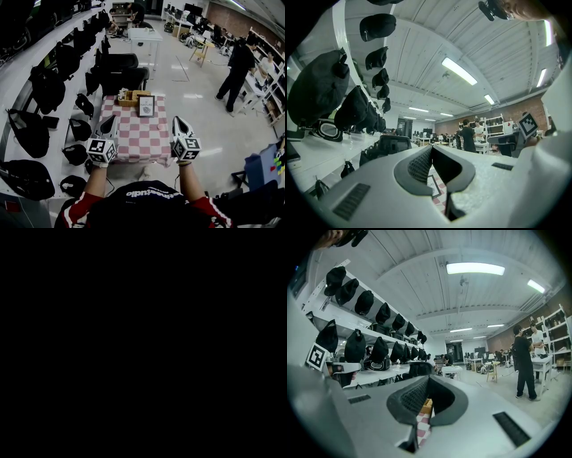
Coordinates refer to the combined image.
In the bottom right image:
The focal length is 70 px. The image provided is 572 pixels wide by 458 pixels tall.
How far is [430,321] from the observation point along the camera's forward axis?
3.133 m

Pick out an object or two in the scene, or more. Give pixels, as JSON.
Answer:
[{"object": "basket", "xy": [426, 405]}, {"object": "cloth", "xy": [421, 426]}]

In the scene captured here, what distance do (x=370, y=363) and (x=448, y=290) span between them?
229.5 centimetres

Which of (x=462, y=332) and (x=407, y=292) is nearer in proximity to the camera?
(x=407, y=292)

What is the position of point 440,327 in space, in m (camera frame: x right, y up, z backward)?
(0.703, 0.916, -3.869)

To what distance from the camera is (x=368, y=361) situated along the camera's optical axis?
700mm

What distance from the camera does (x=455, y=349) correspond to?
4681 mm

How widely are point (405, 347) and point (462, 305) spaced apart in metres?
2.394

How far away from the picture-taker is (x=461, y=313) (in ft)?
8.369

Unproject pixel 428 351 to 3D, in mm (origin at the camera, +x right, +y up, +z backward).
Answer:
(-43, -677, -4967)

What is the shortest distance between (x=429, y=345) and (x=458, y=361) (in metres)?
2.492

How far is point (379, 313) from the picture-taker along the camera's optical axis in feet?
1.814

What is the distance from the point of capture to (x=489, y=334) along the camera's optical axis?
3585 millimetres

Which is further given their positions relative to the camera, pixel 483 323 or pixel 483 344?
pixel 483 344

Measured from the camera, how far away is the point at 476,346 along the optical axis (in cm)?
402.1

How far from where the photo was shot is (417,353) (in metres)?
1.177

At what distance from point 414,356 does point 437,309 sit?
2.010m

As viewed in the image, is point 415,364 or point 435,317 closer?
point 415,364
